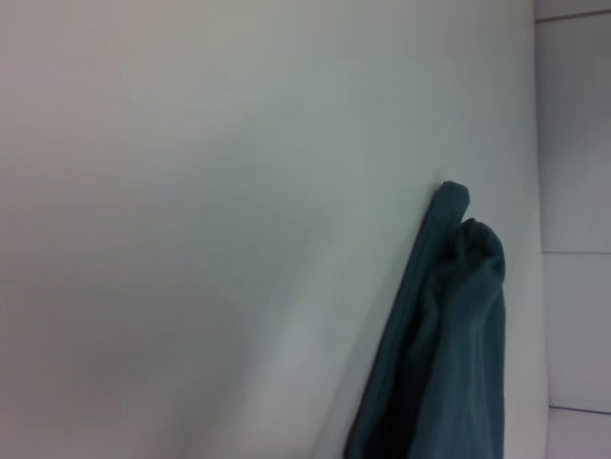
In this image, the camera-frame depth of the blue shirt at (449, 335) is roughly 26 centimetres.
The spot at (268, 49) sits 16 centimetres from the camera.
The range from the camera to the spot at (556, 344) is 110 centimetres.
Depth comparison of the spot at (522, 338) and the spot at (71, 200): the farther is the spot at (522, 338).
